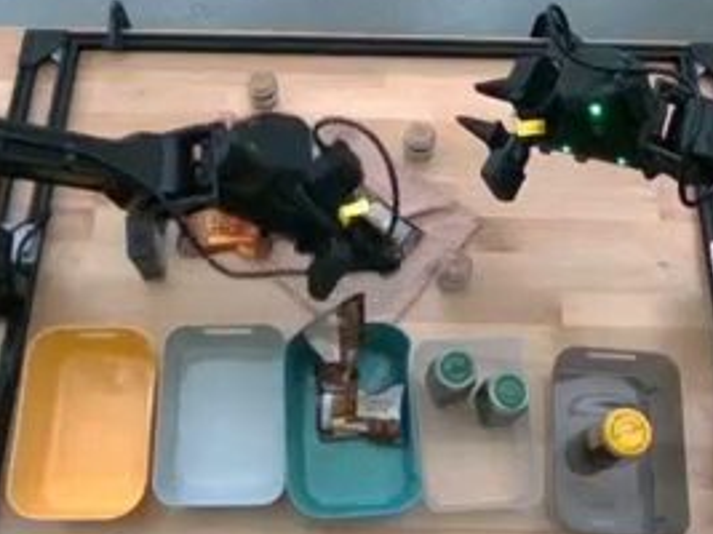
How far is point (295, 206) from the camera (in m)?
0.815
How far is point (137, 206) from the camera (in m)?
0.778
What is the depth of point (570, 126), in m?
0.821
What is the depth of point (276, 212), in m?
0.811
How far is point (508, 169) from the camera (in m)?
0.839
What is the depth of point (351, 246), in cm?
78.4
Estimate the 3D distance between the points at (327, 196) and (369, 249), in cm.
7.2
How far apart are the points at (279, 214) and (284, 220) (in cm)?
0.8
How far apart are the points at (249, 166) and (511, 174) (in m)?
0.267
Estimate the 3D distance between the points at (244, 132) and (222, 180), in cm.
5.7
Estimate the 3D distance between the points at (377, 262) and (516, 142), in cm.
18.9
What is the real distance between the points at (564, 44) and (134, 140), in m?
0.441
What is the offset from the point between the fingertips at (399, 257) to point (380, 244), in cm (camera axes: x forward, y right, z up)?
1.0, -1.9, 1.3
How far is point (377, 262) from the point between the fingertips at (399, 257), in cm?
3.9
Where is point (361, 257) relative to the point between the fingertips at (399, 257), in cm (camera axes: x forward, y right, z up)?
-3.8, -3.9, 0.3
